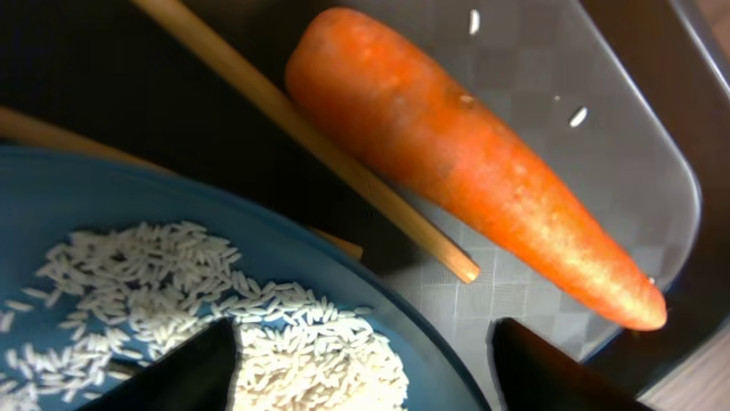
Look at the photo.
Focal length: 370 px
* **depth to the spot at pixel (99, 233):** 103 mm.
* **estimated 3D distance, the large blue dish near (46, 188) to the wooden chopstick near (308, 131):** 69 mm.
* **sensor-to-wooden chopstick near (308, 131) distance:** 101 mm.
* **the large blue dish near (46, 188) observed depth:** 95 mm.
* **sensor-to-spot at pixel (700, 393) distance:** 148 mm.
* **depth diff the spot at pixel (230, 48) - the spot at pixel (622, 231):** -29 mm.
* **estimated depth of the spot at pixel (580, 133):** 117 mm.
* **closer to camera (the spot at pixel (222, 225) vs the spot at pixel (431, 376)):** The spot at pixel (222, 225).
